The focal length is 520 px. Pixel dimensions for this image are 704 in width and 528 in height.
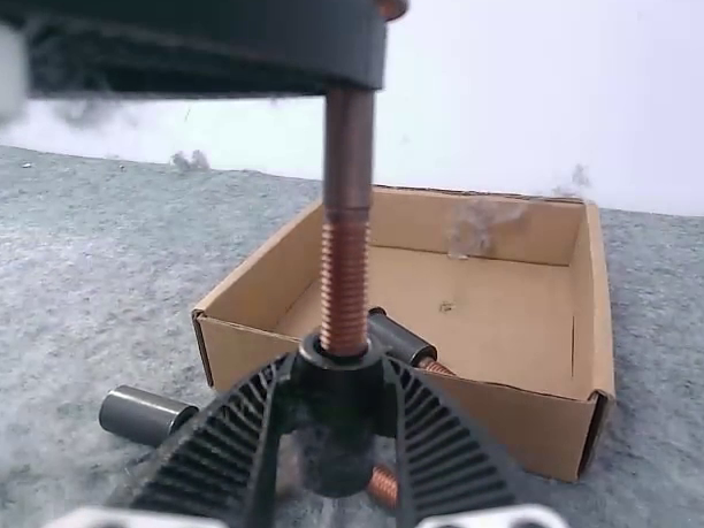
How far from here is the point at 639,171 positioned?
1.331ft

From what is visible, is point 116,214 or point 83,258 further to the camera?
point 116,214

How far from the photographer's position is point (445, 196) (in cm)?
33.2

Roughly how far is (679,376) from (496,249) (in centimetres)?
13.4

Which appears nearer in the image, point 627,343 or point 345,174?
point 345,174

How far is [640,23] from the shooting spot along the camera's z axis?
0.360m

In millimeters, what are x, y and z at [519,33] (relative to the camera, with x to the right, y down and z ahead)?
(129, -177, 394)

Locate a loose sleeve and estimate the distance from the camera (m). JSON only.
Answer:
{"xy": [142, 415], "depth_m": 0.209}

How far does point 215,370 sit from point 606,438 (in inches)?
6.48

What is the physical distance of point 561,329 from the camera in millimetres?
270

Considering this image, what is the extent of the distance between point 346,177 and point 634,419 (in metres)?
0.178

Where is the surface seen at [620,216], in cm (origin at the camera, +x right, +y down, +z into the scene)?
(20.7, -3.6, 39.5)

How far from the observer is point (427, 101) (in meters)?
0.448

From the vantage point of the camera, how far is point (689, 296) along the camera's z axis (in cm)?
28.3

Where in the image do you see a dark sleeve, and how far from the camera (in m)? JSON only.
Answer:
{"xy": [337, 438], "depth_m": 0.112}

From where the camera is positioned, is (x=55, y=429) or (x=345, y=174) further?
(x=55, y=429)

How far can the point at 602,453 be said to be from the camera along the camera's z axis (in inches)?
7.68

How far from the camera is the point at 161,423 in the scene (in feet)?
0.675

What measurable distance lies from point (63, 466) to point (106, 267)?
18.2 cm
